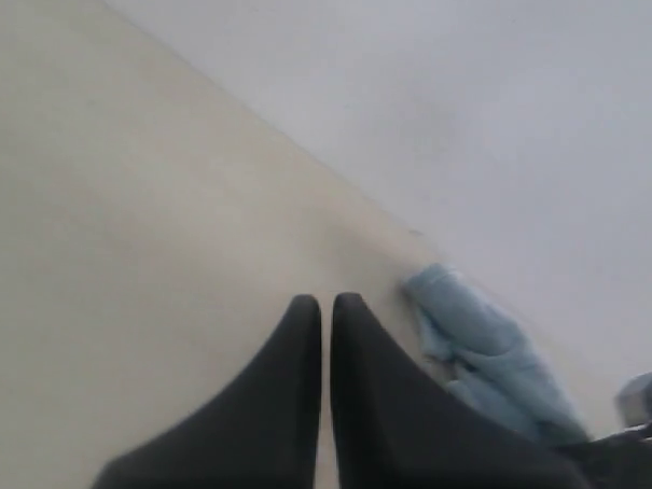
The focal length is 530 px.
Question: Compared with the surface at [356, 390], is the surface at [523, 59] farther from the camera?
Answer: yes

Question: The surface at [219, 222]: more than 90 centimetres from the lens or not?
Answer: no

Question: By how much does the camera's distance to the surface at [110, 89] exceed its distance to the surface at [33, 103]? Give it in cm. No need to be exact. Write numbers in words.
Answer: eight centimetres

